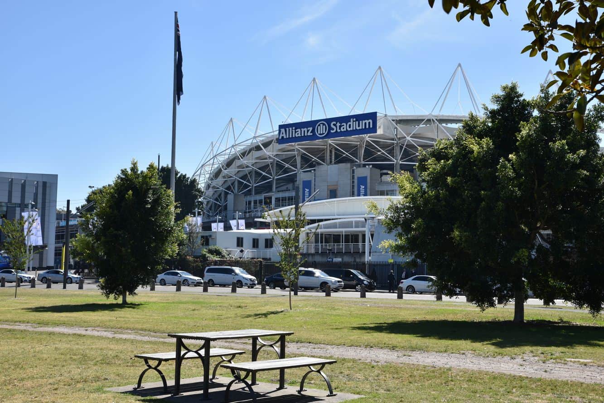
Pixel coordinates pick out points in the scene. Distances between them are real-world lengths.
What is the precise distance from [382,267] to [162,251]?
27456 mm

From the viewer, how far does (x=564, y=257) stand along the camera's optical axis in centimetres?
1962

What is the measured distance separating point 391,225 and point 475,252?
3.86 metres

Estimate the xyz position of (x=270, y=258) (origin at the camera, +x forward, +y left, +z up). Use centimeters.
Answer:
(7225, 353, -647)

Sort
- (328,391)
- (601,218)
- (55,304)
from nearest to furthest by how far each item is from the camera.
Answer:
1. (328,391)
2. (601,218)
3. (55,304)

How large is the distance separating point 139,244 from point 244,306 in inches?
231

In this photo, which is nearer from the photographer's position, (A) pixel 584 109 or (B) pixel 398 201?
(A) pixel 584 109

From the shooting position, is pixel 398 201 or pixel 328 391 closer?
pixel 328 391

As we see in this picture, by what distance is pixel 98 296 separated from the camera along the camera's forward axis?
36.1 m

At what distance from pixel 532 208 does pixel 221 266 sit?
44.5m

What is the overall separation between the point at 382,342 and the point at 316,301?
16.6 meters

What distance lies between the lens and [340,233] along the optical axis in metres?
72.5

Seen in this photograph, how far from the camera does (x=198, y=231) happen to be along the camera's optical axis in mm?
77312

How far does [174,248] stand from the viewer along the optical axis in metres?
30.8

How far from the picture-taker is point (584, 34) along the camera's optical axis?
358 cm

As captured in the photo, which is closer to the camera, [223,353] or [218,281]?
[223,353]

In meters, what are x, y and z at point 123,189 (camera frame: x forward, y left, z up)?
(30.16, 8.43, 0.54)

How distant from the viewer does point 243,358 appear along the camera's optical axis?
40.5 feet

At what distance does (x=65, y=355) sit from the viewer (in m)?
12.5

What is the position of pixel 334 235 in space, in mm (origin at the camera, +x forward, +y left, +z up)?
(73875, -3763, -3893)

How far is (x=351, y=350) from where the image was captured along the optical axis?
1397 centimetres

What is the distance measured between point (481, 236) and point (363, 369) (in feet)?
29.1

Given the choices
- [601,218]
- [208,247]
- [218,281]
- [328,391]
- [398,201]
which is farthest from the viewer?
[208,247]
